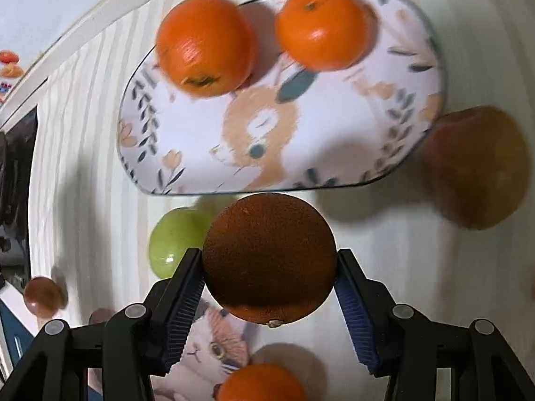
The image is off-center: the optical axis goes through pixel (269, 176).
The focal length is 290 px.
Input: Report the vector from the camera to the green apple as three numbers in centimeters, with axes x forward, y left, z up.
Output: 18.1, 5.5, -3.1
